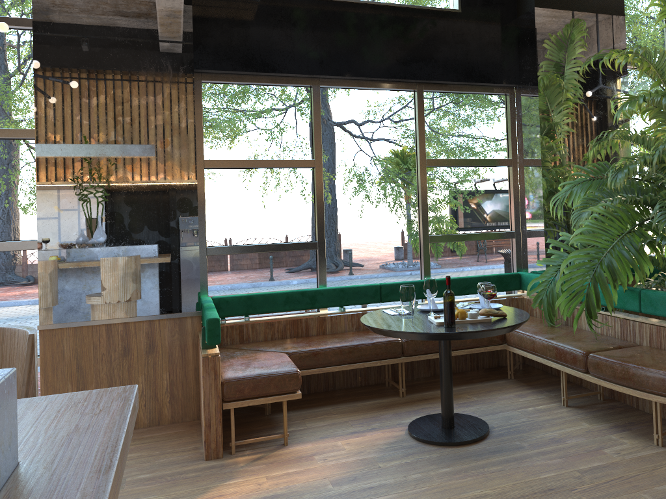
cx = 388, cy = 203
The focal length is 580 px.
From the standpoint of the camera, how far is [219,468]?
10.9 ft

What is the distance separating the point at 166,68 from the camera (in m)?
4.18

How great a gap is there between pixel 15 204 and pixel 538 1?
4.61 metres

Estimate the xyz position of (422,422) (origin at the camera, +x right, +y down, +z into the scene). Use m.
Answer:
(0.23, 1.47, 3.87)

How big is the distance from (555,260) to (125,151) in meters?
3.43

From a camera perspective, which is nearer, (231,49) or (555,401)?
(555,401)

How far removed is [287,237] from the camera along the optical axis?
487cm

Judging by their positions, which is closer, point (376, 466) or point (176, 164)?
point (376, 466)

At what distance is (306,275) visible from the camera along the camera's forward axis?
193 inches

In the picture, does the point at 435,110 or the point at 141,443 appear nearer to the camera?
the point at 141,443

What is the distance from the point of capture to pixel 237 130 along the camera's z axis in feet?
15.6

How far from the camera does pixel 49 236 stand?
389 cm

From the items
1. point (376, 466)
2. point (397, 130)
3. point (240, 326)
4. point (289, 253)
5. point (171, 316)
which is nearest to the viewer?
point (376, 466)

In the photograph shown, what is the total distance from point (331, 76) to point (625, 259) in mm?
2760

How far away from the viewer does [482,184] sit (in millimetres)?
5518

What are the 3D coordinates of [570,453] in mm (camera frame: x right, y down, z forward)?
(1060, 1453, 3355)

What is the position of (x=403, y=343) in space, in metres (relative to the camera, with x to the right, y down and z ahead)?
(0.12, 1.09, 4.47)

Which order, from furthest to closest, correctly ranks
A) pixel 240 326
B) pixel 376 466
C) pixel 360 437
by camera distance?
1. pixel 240 326
2. pixel 360 437
3. pixel 376 466

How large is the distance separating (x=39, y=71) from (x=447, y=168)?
3.32 meters

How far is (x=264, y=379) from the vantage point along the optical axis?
3579mm

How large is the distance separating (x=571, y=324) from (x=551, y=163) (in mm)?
1464

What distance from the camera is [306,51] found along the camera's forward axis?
15.8 ft

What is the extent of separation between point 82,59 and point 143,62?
1.27ft
